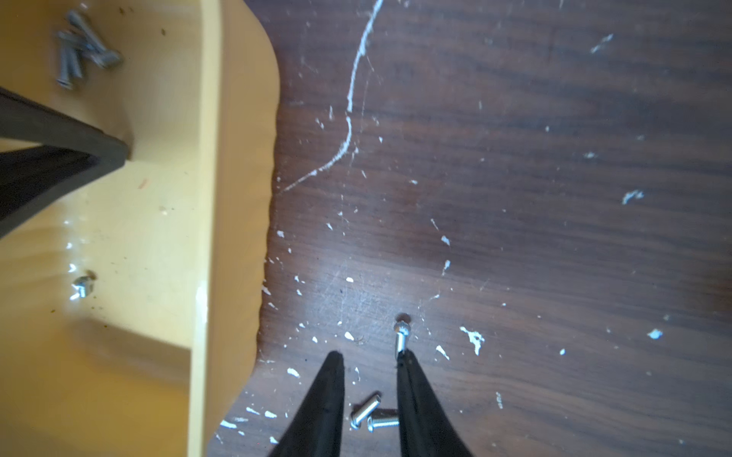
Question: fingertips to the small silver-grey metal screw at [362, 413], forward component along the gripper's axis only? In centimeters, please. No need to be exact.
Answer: Around 4 cm forward.

